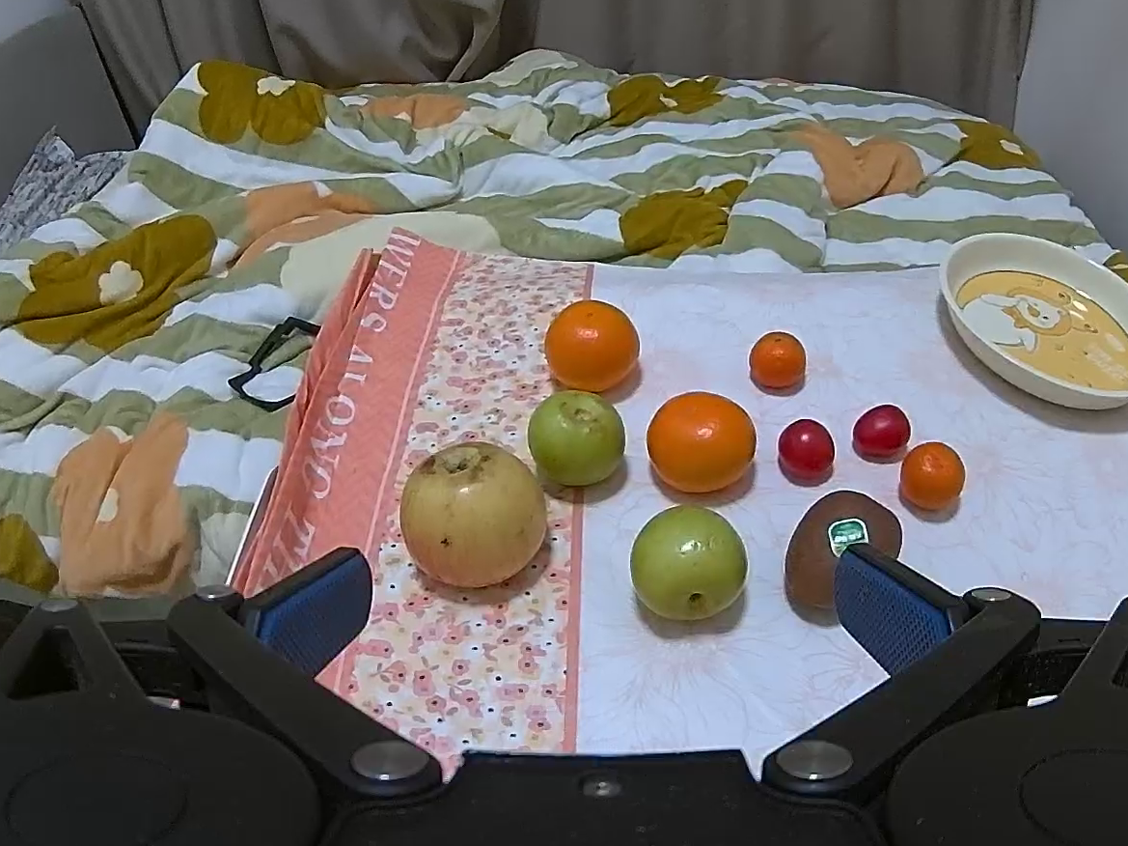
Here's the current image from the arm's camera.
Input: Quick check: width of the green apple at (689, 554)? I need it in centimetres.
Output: 5.3
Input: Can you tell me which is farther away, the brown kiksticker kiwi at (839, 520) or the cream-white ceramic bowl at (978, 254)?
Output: cream-white ceramic bowl
